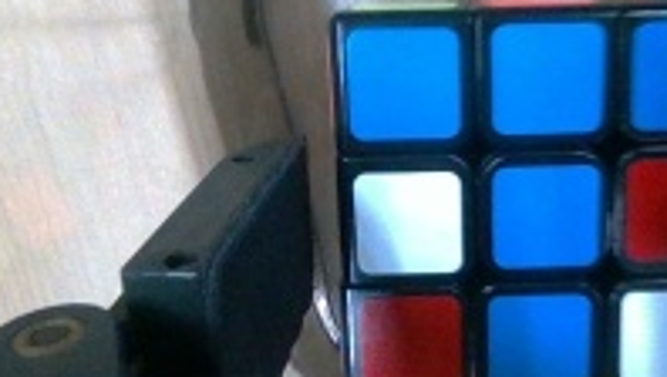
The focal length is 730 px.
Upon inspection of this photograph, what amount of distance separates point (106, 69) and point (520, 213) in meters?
0.111

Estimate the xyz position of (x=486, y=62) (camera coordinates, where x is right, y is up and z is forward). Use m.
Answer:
(0.017, 0.014, 0.078)

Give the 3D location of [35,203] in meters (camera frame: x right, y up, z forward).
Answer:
(-0.065, -0.003, 0.176)

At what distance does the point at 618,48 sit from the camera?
75 mm

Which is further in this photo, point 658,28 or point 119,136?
point 119,136

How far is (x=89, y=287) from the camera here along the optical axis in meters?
0.180

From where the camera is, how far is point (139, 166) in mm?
169

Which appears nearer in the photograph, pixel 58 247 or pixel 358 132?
pixel 358 132

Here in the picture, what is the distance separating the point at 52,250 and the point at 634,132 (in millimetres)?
141

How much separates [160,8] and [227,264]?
98 millimetres

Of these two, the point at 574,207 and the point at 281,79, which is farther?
the point at 281,79

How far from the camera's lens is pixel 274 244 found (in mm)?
89

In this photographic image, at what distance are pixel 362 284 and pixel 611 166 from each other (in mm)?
32

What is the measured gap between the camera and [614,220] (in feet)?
0.264

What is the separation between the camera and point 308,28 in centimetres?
15.5

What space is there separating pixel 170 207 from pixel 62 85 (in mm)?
34

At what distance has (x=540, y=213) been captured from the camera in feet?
0.267

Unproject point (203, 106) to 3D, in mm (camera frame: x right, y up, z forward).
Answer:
(-27, 18, 163)

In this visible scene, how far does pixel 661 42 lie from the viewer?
0.243 feet

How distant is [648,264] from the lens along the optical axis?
0.266ft
